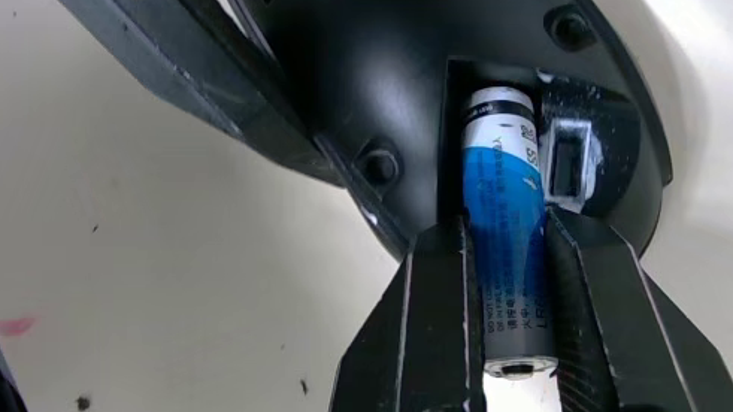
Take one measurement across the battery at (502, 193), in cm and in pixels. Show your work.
Real size ≈ 4.8 cm
Edges: (489, 89), (527, 374)
Apparent size = √((527 − 489)² + (374 − 89)²) = 288 px
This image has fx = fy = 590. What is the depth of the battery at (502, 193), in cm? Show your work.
Depth = focal length × real size / apparent size = 590 × 4.8 / 288 = 9.8 cm
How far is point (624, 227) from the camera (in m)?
0.10
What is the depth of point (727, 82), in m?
0.12
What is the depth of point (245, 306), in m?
0.13
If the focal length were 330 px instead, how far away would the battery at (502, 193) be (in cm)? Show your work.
Depth = focal length × real size / apparent size = 330 × 4.8 / 288 = 5.5 cm
